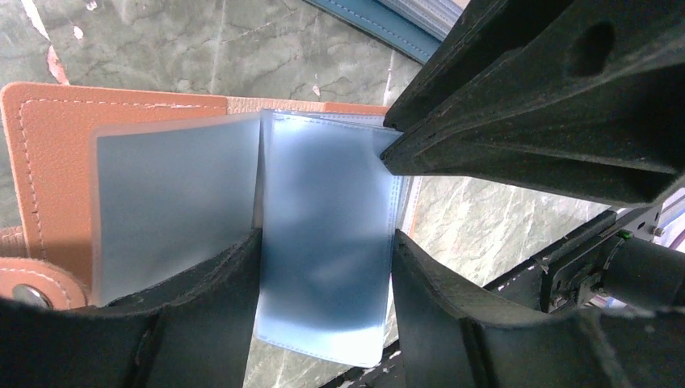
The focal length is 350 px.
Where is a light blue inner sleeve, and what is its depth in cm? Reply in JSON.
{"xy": [331, 187], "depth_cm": 12.8}
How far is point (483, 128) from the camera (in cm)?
9.5
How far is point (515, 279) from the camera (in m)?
0.28
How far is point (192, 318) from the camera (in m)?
0.08
